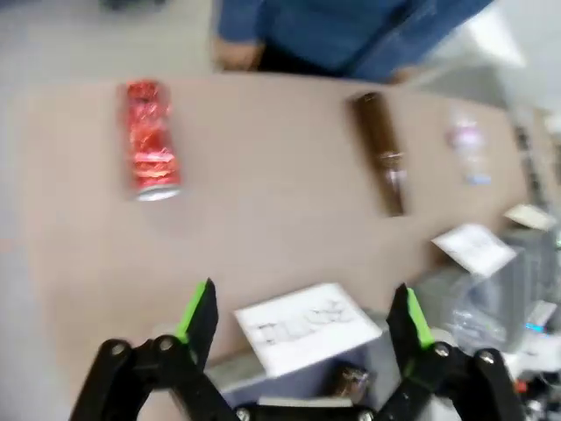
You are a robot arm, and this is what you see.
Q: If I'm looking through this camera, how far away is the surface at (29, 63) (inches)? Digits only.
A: 37.6
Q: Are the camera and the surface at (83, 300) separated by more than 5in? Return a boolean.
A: true
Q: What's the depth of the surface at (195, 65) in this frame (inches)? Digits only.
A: 50.5
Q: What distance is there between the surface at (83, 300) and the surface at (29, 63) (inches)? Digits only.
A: 52.7
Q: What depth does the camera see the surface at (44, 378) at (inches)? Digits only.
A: 9.9
